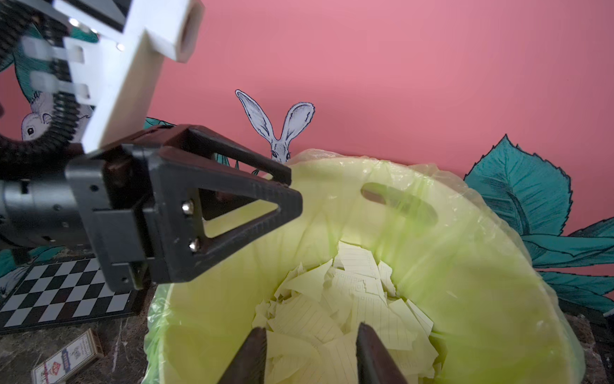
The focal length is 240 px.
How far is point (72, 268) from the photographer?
0.518m

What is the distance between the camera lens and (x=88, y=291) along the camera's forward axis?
0.475m

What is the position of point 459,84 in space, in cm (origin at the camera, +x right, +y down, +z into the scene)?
(20.7, -13.6, 32.6)

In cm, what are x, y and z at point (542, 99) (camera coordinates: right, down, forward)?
(29.4, -10.7, 29.9)

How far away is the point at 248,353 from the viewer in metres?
0.075

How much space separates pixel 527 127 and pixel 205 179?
409 millimetres

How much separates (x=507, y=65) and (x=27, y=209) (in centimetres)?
45.0

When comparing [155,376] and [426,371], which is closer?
[155,376]

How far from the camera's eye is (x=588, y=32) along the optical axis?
0.254 m

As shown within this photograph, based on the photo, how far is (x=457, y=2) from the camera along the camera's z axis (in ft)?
0.929

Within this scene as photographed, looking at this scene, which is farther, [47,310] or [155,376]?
[47,310]

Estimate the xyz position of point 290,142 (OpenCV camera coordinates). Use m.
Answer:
(-0.034, -0.096, 0.497)

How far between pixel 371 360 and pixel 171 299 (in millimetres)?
150

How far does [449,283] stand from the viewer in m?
0.235

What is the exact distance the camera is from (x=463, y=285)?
21.6 cm

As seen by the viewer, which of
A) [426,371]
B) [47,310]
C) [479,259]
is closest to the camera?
[479,259]

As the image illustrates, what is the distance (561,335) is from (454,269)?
0.097 m

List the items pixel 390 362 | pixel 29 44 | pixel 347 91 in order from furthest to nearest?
pixel 347 91 → pixel 29 44 → pixel 390 362

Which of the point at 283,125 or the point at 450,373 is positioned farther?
the point at 283,125

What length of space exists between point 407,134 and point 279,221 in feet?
1.077

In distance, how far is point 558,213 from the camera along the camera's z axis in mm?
363

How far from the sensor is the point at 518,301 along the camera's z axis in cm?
16.2

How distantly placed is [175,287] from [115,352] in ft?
1.332
